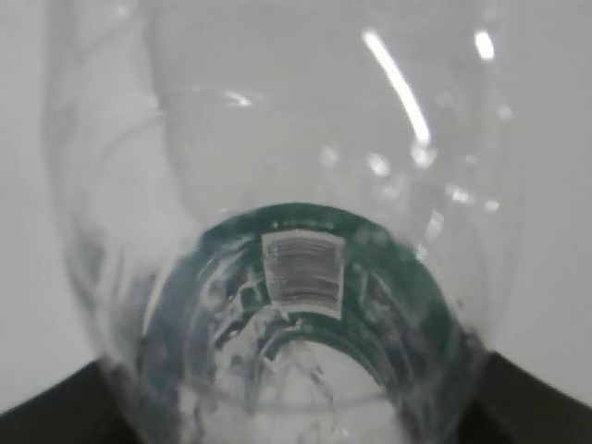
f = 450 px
Work out how far point (x=5, y=252) is from the camera's viewpoint. Answer: 27.6 centimetres
Quick sanity check: point (x=544, y=180) more than 10 centimetres out from the camera? Yes or no? Answer: yes
Give the 3D distance separating point (x=5, y=252) and point (x=24, y=184). Answer: 5.6 centimetres
Tell me the distance from the viewpoint to point (x=23, y=194). Answer: 30.6 centimetres
Give me the depth of point (x=43, y=221). Answer: 31.6 centimetres
